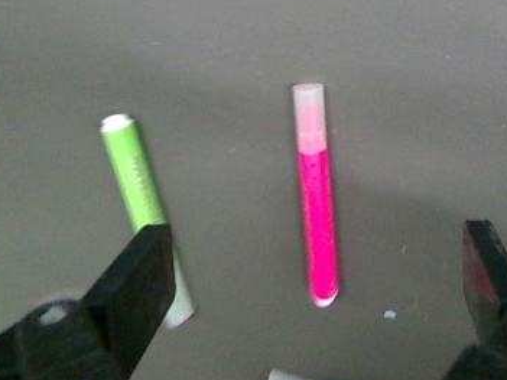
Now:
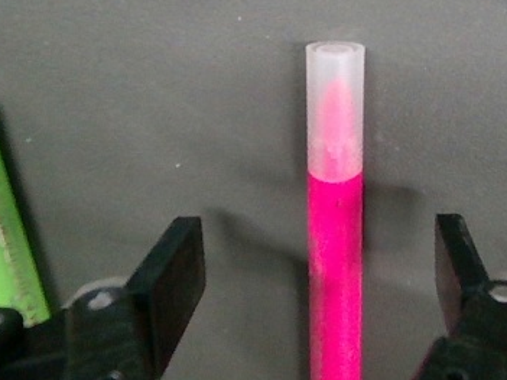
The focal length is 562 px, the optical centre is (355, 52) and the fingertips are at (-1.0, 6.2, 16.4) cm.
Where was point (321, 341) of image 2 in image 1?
[313, 261]
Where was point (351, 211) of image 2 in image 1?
[322, 169]
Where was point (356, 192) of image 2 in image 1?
[324, 158]
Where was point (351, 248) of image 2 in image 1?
[322, 190]
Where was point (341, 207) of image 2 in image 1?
[316, 166]
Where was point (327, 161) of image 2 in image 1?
[306, 144]
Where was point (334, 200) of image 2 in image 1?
[312, 162]
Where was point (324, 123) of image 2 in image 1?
[303, 125]
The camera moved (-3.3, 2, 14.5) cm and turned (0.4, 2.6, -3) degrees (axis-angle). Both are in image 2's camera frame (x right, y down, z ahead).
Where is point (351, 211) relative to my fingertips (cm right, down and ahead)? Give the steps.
Same point in image 1: (322, 169)
Lens distortion: small
With the camera's turn undone = (322, 169) rotated by (-0.4, -2.6, 3) degrees = (290, 171)
Parallax in x = 290 - 351 = -61 px
Pixels from centre = 290 - 355 = -65 px
Depth = (focal length × move right - pixels from centre × move ahead) / parallax = (562 × (-3.3) - (-65) × 14.5) / (-61) = (-1854.6 - (-942.5)) / (-61) = -912.1 / (-61) = 15.0 cm
Right of the camera = (x - centre x) × depth / focal length = (351 - 355) × 15.0 / 562 = -0.1 cm
Down from the camera = (y - centre y) × depth / focal length = (211 - 52) × 15.0 / 562 = 4.2 cm
From the fingertips = (right, down, depth) - fingertips = (-0.1, 4.2, 15.0) - (-1.0, 6.2, 16.4) = (0.9, -2.0, -1.4) cm
Between the fingers? no
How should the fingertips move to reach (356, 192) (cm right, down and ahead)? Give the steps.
Same point in image 1: (324, 158)
Lens distortion: small
With the camera's turn undone = (324, 158) rotated by (-0.4, -2.6, 3) degrees = (293, 160)
Parallax in x = 293 - 356 = -63 px
Pixels from centre = 293 - 355 = -62 px
Depth = (focal length × move right - pixels from centre × move ahead) / parallax = (562 × (-3.3) - (-62) × 14.5) / (-63) = (-1854.6 - (-899)) / (-63) = -955.6 / (-63) = 15.2 cm
Right of the camera = (x - centre x) × depth / focal length = (356 - 355) × 15.2 / 562 = 0.0 cm
Down from the camera = (y - centre y) × depth / focal length = (192 - 52) × 15.2 / 562 = 3.8 cm
From the fingertips = (right, down, depth) - fingertips = (0.0, 3.8, 15.2) - (-1.0, 6.2, 16.4) = (1.0, -2.4, -1.2) cm
Between the fingers? no
